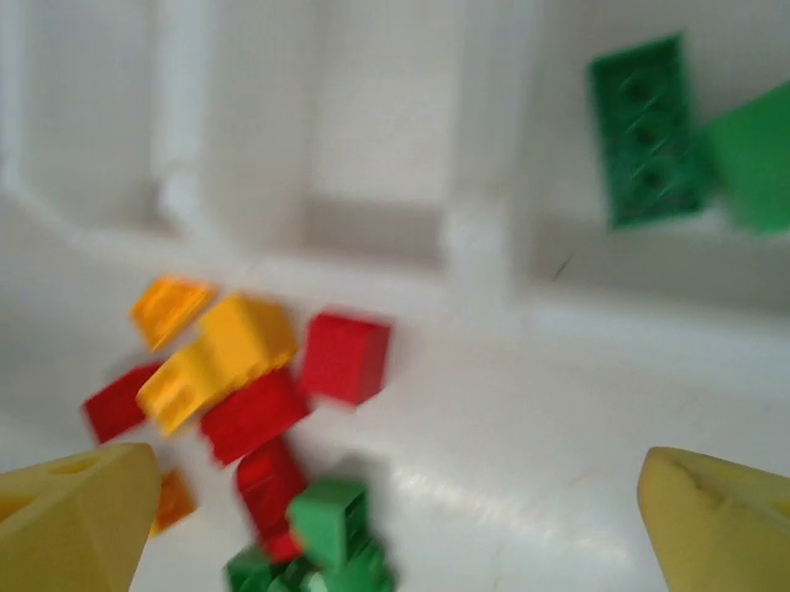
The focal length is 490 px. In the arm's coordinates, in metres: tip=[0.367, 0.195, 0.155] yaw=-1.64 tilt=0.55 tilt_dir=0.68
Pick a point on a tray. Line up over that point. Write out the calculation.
Tray: pixel (480, 247)
Where the gripper would land: (515, 348)
Gap right in the image ≈ 0.000 m
Gap up in the image ≈ 0.045 m
Image right, in the arm's axes = (cos(yaw), sin(yaw)) = (cos(-1.64), sin(-1.64)) = (-0.069, -0.998)
Image up, in the arm's axes = (-sin(yaw), cos(yaw)) = (0.998, -0.069)
Move = gap right × image right + gap up × image up = 0.000 × (-0.069, -0.998) + 0.045 × (0.998, -0.069) = (0.045, -0.003) m
Goal = tip + move = (0.367, 0.195) + (0.045, -0.003) = (0.412, 0.192) m
Length of the move = √(0.045² + (-0.003)²) = 0.045 m
Lined up already (within 0.02 m)? 0.045 ≥ 0.02, so no
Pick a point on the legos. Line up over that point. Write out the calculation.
Legos: pixel (235, 350)
Where the gripper would land: (515, 348)
Gap right in the image ≈ -0.139 m
Gap up in the image ≈ -0.007 m
Image right, in the arm's axes = (cos(yaw), sin(yaw)) = (cos(-1.64), sin(-1.64)) = (-0.069, -0.998)
Image up, in the arm's axes = (-sin(yaw), cos(yaw)) = (0.998, -0.069)
Move = gap right × image right + gap up × image up = -0.139 × (-0.069, -0.998) + (-0.007) × (0.998, -0.069) = (0.003, 0.139) m
Goal = tip + move = (0.367, 0.195) + (0.003, 0.139) = (0.370, 0.334) m
Length of the move = √(0.003² + 0.139²) = 0.139 m
Lined up already (within 0.02 m)? 0.139 ≥ 0.02, so no
